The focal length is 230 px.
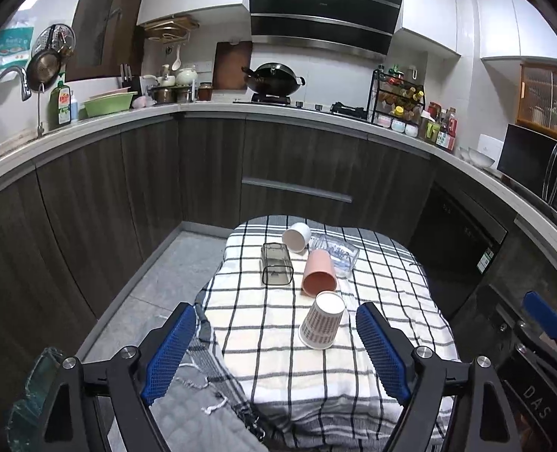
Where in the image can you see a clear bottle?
(337, 253)

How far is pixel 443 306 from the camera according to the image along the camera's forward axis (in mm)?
742

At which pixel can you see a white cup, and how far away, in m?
(296, 237), 0.609 m

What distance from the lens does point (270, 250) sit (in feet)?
1.847

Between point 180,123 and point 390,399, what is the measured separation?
4.598 feet

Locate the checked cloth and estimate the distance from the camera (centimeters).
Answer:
(279,349), 36.9 centimeters

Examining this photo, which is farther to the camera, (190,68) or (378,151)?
(190,68)

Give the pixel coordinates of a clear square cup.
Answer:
[276,263]

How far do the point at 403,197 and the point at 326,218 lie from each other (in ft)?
1.478

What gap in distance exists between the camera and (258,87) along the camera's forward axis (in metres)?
1.171

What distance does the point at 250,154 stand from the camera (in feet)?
3.803

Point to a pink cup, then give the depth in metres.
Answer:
(319, 271), 0.465 metres

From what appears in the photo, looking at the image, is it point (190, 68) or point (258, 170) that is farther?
point (190, 68)

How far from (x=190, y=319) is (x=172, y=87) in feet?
5.882

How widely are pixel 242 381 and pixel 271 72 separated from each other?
4.132 ft

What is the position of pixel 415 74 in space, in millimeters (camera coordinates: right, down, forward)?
(900, -1027, 1107)

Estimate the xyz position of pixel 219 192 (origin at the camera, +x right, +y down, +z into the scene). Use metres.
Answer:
(-0.332, -0.194, 1.291)

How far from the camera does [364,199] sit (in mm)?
1179

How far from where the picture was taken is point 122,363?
0.058 meters

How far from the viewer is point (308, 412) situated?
29.4 cm

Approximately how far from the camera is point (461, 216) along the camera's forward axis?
0.740m

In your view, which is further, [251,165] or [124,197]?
[251,165]

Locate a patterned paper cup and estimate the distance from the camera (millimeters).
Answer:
(322, 321), 353 millimeters
